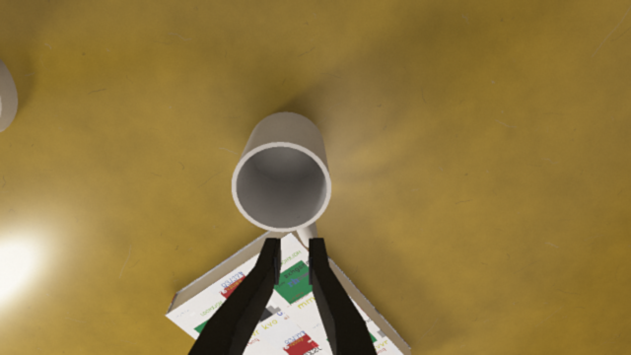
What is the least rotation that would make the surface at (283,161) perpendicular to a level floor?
90 deg
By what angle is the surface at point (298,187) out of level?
90 deg
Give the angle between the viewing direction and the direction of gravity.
24 deg
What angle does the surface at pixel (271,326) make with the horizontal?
0 deg
